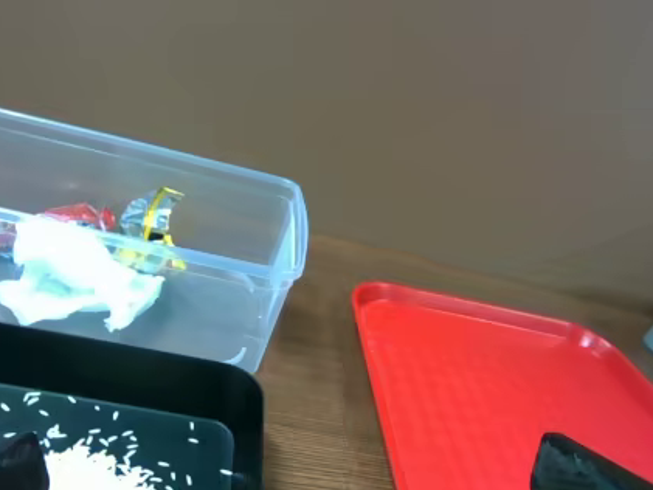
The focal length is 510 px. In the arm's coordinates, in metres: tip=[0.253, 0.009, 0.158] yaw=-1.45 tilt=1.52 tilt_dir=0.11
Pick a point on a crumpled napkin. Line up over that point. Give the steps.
Crumpled napkin: pixel (78, 279)
Spot straight below the gripper: below the picture
Offset right in the picture ≈ -0.117 m
Offset up in the picture ≈ 0.224 m
Picture right, in the arm's axes = (cos(yaw), sin(yaw)) = (cos(-1.45), sin(-1.45)) = (0.121, -0.993)
Picture up, in the arm's axes = (-sin(yaw), cos(yaw)) = (0.993, 0.121)
Move = offset right * picture right + offset up * picture up = -0.117 * (0.121, -0.993) + 0.224 * (0.993, 0.121) = (0.208, 0.143) m
New position = tip + move = (0.253, 0.009) + (0.208, 0.143) = (0.461, 0.152) m
Length of the move = sqrt(0.208^2 + 0.143^2) = 0.252 m
Already lined up (within 0.02 m)? 0.252 >= 0.02, so no
